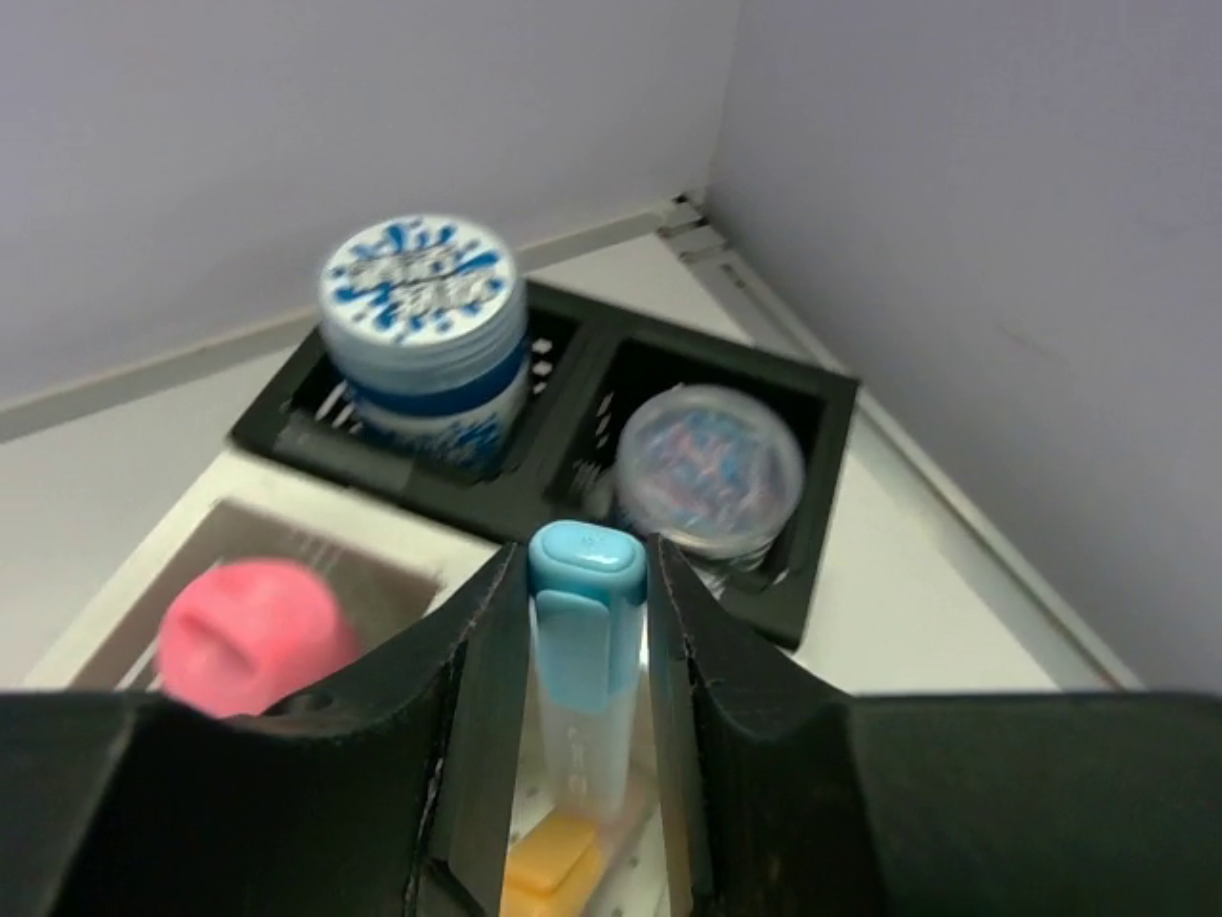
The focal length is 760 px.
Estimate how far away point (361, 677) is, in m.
0.085
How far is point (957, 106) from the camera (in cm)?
36.2
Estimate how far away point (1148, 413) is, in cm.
33.8
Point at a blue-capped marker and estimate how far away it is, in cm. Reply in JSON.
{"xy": [587, 568], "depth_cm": 13.4}
